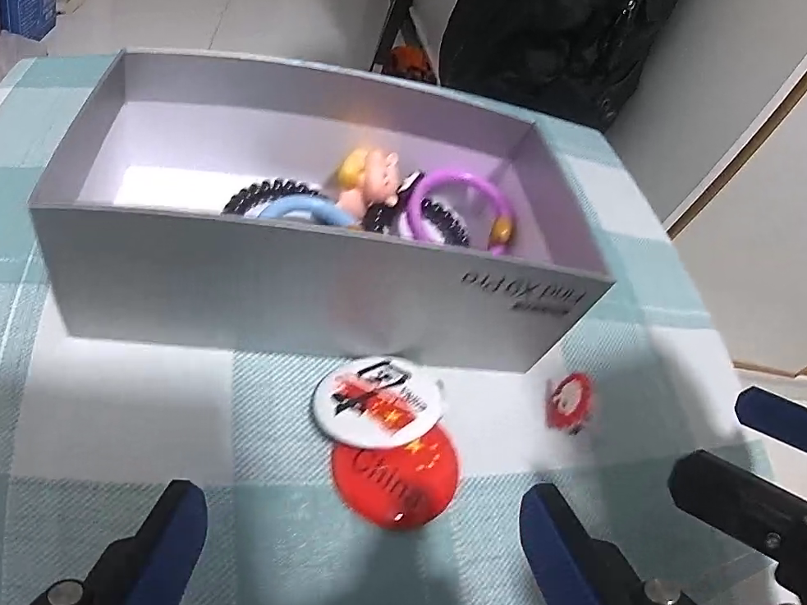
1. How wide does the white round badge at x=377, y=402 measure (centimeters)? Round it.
I'd put it at 4 centimeters.
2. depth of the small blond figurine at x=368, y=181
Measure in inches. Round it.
Estimated at 8 inches.
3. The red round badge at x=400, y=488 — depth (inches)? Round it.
I'd estimate 6 inches.
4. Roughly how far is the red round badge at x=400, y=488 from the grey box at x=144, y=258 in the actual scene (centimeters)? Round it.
About 10 centimeters apart.
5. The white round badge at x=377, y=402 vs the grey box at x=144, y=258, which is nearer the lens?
Closer: the grey box
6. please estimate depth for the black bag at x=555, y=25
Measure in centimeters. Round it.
The depth is 39 centimeters.
